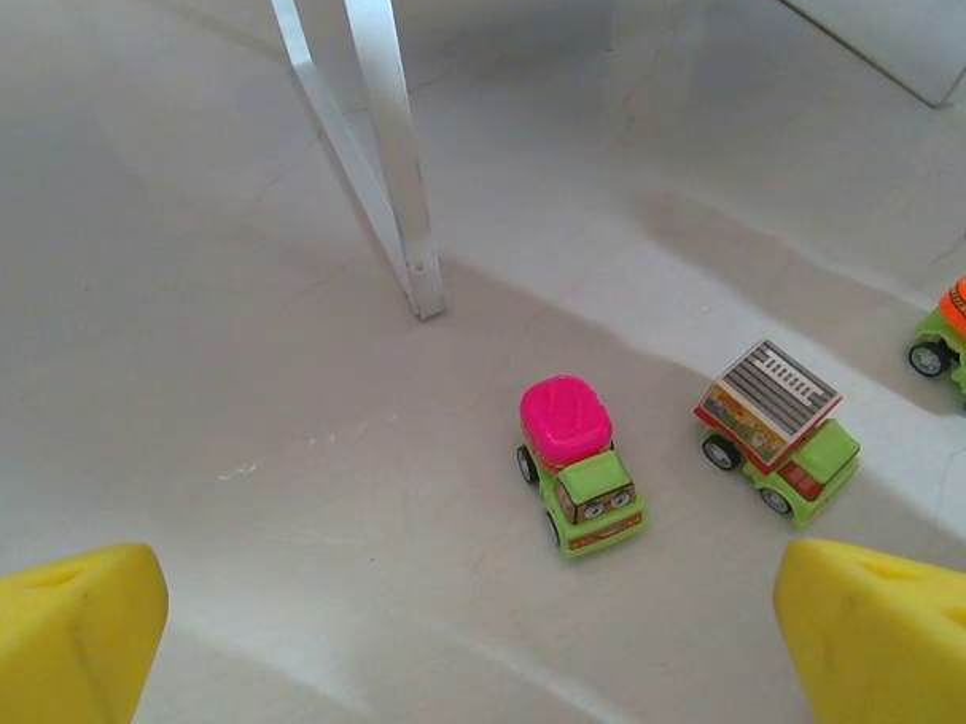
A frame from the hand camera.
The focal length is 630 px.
At what distance from the camera does the magenta-topped car at [576, 462] appear? Report lengths in inches. Digits only. 7.5
What left-right shift would put the TCP in line with the magenta-topped car at [576, 462]? Report lengths in inches. 1.3 right
